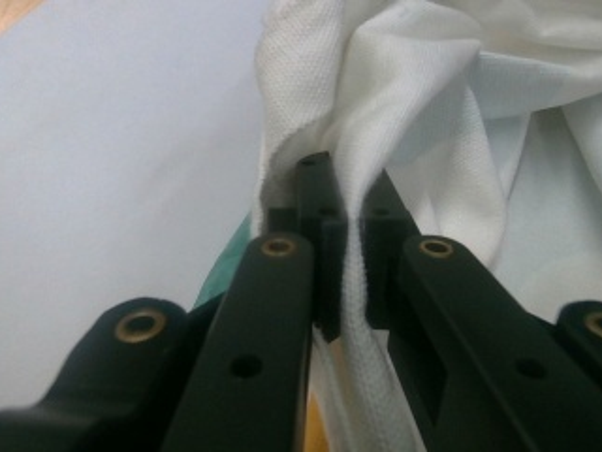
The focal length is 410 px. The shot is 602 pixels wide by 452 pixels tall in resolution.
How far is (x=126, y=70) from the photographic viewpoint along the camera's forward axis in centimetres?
23.7

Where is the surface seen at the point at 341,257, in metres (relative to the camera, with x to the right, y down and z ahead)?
(0.008, 0.006, 0.084)

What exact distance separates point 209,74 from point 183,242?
103 mm

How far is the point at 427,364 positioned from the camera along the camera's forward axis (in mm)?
70

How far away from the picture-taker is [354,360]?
8.3cm

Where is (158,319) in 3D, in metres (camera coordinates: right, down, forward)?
(-0.022, 0.015, 0.065)

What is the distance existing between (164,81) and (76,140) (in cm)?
5.8

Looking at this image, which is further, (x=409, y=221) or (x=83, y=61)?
(x=83, y=61)

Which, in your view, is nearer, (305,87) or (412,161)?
(305,87)

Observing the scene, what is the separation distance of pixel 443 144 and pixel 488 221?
3.3 centimetres

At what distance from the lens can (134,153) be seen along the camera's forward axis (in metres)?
0.21

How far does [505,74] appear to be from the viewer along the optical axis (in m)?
0.14

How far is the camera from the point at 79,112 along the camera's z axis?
226 millimetres

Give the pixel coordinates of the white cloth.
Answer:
(433, 104)

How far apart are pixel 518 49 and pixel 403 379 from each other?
145 millimetres

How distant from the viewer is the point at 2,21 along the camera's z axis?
0.29 metres

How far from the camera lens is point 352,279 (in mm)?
85

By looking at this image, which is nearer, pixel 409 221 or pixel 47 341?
pixel 409 221
